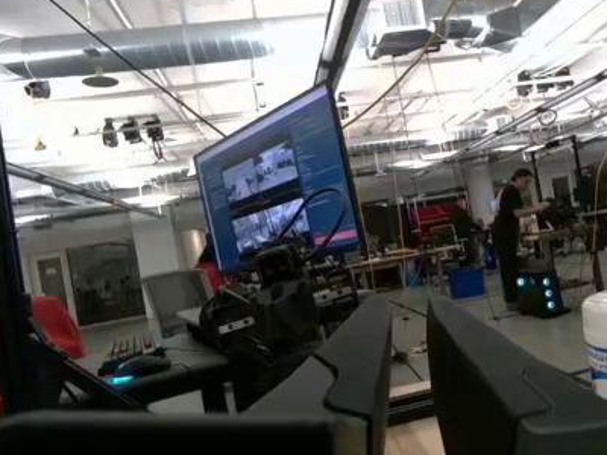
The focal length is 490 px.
<question>Is the surface at column 298, row 308 nearer the camera than the surface at column 402, row 126 is? (Y/N)</question>
<answer>Y</answer>
<question>I need to know: is the surface at column 214, row 53 nearer the camera than the surface at column 56, row 319 is? (Y/N)</question>
<answer>N</answer>
<question>I'd like to know the distance between the surface at column 56, row 319 and the surface at column 239, row 149. Use feet. Digits only.</question>
<answer>2.9</answer>
<question>How far away from the viewer does the surface at column 421, row 358 sit? Use feet. Digits only.</question>
<answer>13.6</answer>
